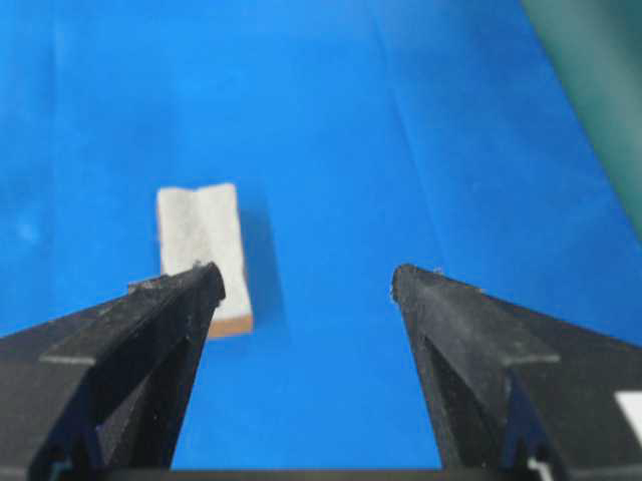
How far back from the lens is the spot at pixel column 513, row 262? It's about 48.2cm away.
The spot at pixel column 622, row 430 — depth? The spot at pixel column 622, row 430 sits about 6.4cm away.
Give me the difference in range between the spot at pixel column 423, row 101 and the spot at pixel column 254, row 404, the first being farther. 15.6cm more distance.
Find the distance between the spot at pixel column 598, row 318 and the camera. It's roughly 46.3cm from the lens.
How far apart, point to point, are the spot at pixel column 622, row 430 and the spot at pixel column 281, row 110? It's about 50.0cm.
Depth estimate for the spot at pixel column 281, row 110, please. 54.2cm or so.
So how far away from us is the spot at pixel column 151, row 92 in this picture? 53.9cm from the camera.
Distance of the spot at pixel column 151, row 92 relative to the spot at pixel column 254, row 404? About 28.0cm.
